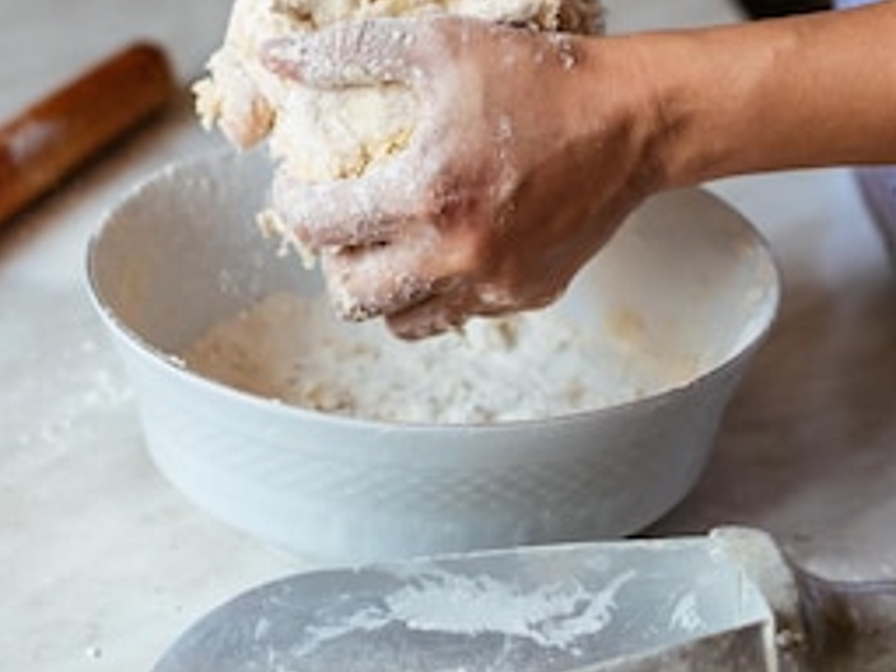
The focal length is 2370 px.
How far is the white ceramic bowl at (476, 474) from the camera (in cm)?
108.4
